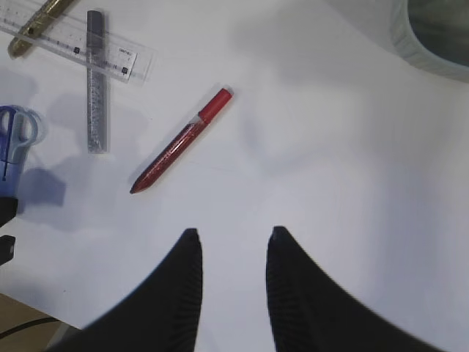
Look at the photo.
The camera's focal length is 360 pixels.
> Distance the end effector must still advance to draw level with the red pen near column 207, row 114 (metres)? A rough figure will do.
0.21 metres
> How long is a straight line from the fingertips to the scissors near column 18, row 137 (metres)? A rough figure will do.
0.34 metres
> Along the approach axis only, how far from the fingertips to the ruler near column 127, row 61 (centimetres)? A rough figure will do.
25 centimetres
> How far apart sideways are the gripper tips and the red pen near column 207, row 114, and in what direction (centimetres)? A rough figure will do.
left 2 centimetres
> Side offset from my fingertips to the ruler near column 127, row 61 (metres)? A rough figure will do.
left 0.09 metres
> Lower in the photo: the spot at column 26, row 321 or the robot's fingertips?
the spot at column 26, row 321
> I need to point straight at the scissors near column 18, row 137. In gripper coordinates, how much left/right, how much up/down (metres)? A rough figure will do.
left 0.21 metres, down 0.06 metres
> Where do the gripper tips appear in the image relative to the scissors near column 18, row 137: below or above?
below
